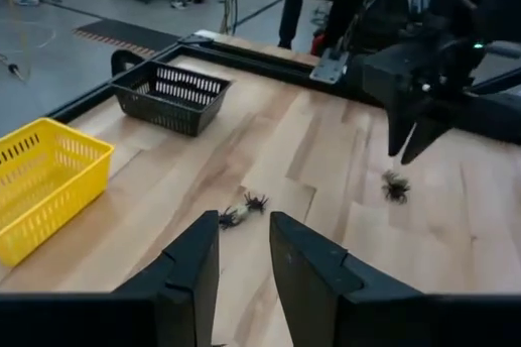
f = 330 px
### Distance, please: fingertips to the black spider at pixel (395, 187).
0.385 metres

### Need depth of the yellow bin at pixel (12, 191) from the camera.
0.360 metres

### How far to the left or right of where the gripper is pointing is the yellow bin at pixel (12, 191)?
left by 0.237 metres

